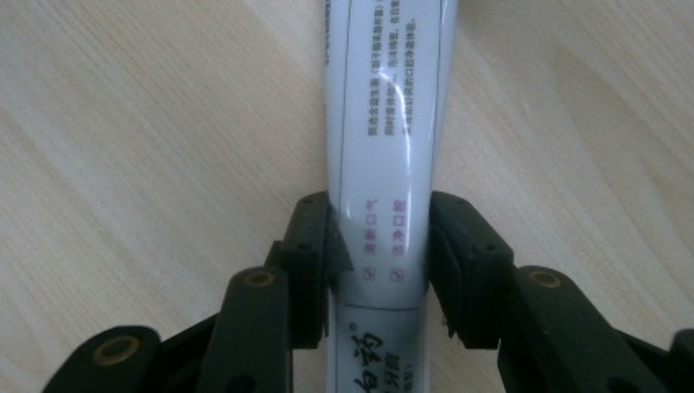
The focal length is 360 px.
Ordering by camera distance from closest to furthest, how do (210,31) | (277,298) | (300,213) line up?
(277,298) → (300,213) → (210,31)

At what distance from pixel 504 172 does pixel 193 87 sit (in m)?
0.10

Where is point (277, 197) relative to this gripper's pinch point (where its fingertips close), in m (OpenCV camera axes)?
(-0.031, -0.008, 0.003)

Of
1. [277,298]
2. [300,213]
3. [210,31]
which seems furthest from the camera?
[210,31]

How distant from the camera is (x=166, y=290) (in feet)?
0.38

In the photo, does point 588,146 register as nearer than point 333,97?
No

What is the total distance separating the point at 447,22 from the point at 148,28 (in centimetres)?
9.3

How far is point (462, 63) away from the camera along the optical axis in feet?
0.37

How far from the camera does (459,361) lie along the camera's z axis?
11.8 cm

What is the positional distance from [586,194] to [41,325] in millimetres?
184

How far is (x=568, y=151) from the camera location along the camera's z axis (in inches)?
4.53

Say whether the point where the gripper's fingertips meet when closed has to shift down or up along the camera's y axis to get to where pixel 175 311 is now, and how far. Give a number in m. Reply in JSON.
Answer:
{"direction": "down", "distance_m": 0.029}

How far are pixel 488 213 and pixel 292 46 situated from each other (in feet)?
0.27

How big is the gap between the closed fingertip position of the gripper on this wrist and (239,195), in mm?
44

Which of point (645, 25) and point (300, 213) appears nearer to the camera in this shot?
point (300, 213)

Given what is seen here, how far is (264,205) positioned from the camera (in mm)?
115

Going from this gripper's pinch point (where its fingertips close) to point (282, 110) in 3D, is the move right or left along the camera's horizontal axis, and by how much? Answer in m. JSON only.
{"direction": "left", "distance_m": 0.029}

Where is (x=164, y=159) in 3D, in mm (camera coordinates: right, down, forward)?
(-58, -12, 114)

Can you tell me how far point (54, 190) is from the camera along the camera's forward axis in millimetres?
115

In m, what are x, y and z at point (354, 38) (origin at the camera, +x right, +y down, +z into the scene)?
(0.002, -0.038, 0.084)

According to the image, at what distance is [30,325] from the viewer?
11.6 centimetres

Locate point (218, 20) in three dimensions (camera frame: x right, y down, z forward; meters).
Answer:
(-0.040, -0.056, 0.112)

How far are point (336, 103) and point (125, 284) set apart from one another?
0.09m

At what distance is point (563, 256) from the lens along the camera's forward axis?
117 millimetres

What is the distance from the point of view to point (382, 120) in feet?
0.27

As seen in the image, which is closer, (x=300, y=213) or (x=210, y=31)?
(x=300, y=213)

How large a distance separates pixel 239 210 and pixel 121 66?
0.06m
